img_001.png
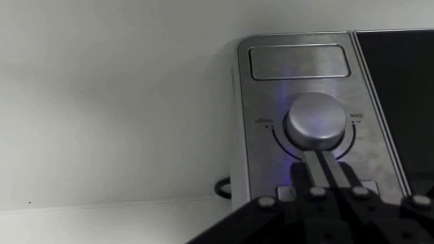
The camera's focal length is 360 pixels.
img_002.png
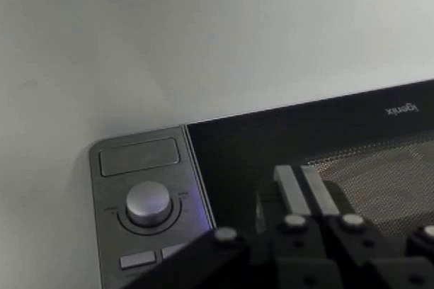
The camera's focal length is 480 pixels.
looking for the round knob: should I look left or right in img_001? Right
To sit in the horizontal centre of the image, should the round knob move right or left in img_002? Right
